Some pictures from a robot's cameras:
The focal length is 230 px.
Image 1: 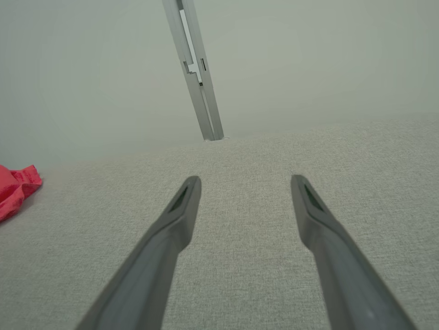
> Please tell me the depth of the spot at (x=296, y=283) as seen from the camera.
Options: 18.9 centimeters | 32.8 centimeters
18.9 centimeters
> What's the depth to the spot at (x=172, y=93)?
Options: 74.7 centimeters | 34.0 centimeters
74.7 centimeters
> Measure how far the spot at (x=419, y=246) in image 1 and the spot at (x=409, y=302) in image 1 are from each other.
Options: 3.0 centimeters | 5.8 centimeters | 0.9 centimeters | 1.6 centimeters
5.8 centimeters
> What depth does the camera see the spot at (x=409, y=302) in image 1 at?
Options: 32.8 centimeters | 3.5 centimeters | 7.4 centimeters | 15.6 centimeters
15.6 centimeters
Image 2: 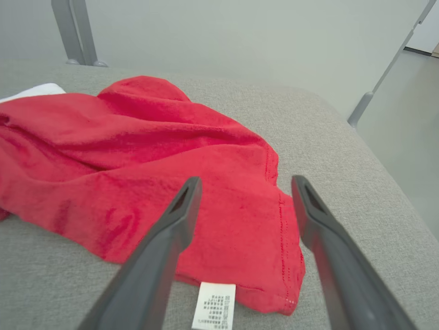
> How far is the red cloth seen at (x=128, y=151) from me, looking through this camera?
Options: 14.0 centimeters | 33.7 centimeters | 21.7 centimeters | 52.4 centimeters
21.7 centimeters
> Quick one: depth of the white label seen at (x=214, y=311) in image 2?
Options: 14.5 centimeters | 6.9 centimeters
14.5 centimeters
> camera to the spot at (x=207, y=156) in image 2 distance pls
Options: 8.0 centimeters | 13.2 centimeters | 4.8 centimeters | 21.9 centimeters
21.9 centimeters
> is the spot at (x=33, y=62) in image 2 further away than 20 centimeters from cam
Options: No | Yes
Yes
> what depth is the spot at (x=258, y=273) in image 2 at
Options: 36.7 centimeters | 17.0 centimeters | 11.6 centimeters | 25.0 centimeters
17.0 centimeters
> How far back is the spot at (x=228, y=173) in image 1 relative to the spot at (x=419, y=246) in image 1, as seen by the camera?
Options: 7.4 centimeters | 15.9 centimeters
15.9 centimeters
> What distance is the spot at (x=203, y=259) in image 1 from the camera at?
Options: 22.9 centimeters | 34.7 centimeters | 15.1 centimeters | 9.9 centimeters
22.9 centimeters
